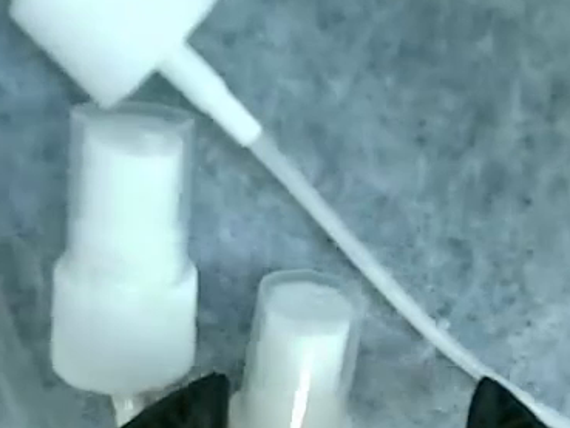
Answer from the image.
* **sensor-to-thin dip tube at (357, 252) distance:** 11.8 cm
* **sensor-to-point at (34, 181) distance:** 11.7 cm
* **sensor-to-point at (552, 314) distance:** 12.0 cm
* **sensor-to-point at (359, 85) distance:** 10.8 cm
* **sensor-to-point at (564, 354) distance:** 12.3 cm
